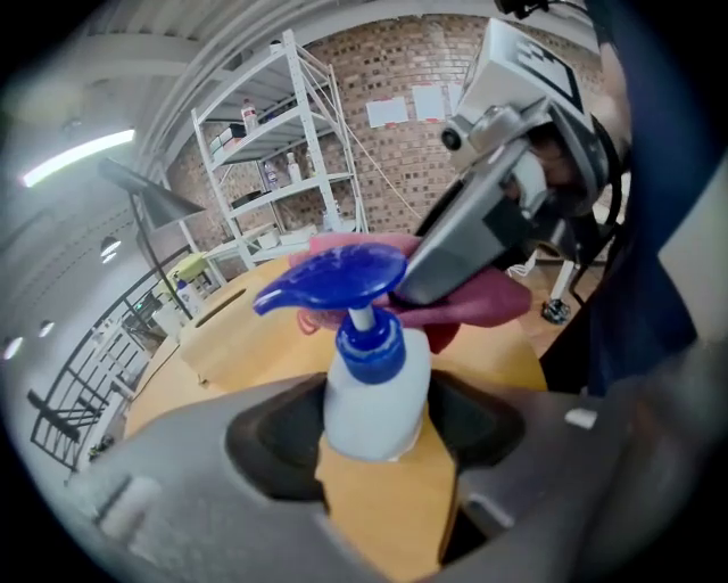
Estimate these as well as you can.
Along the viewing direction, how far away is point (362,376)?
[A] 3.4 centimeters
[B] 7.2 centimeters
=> B
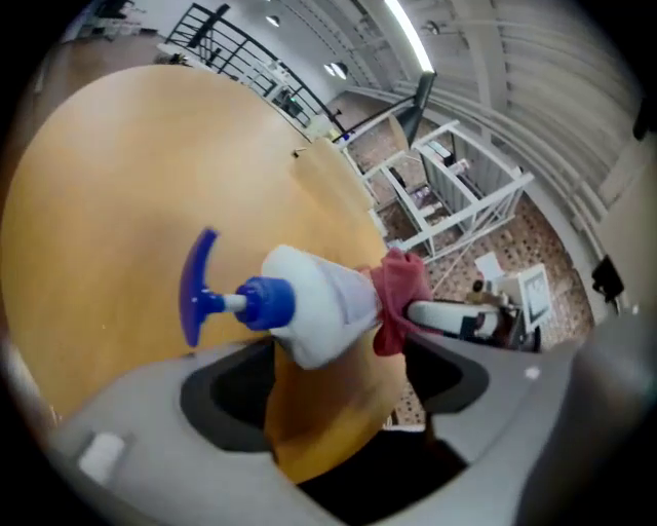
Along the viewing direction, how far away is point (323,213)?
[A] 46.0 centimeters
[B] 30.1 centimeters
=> B
